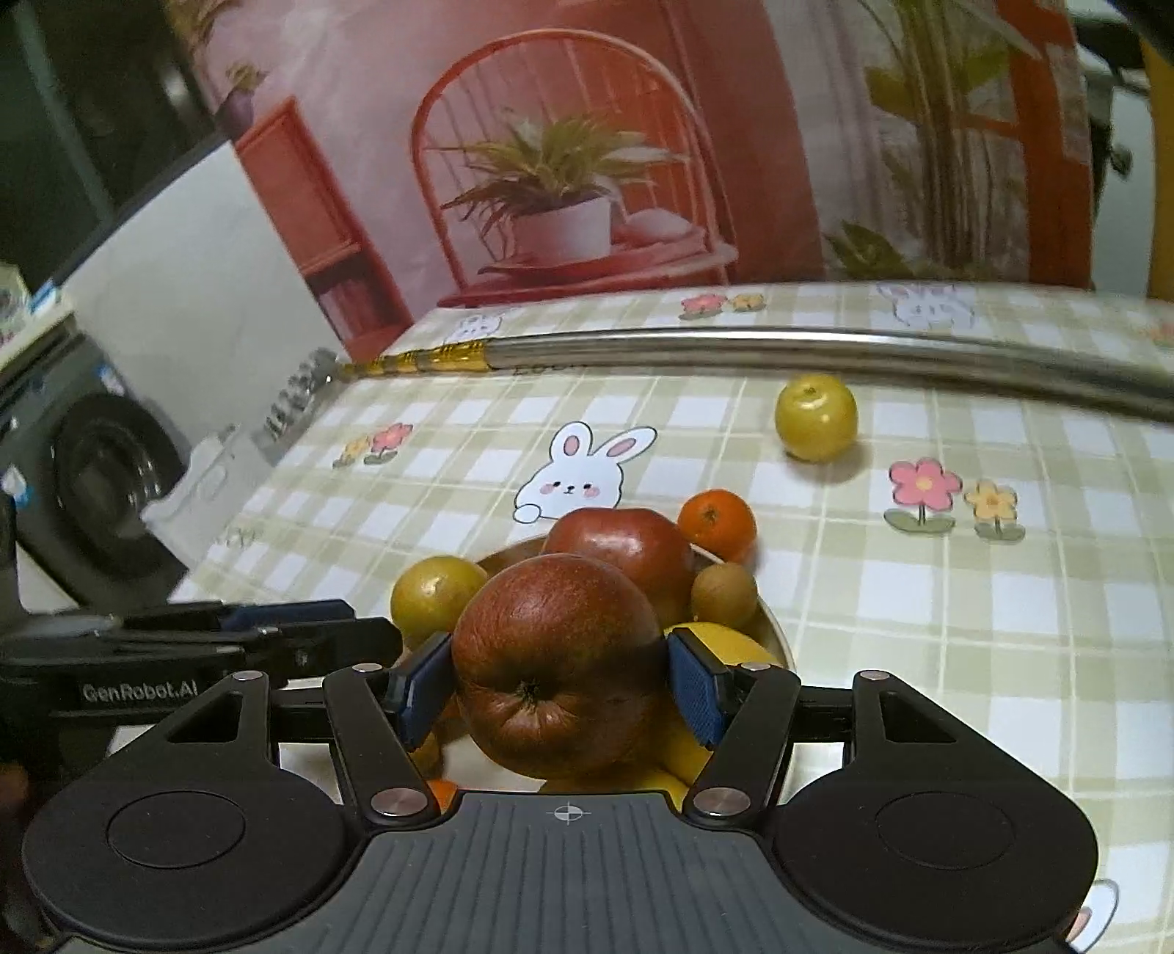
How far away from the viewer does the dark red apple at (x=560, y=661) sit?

12.0 cm.

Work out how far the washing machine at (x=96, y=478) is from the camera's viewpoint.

107.9 cm.

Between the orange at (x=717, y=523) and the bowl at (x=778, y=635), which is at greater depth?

The orange.

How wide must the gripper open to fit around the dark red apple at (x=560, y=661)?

5.1 cm.

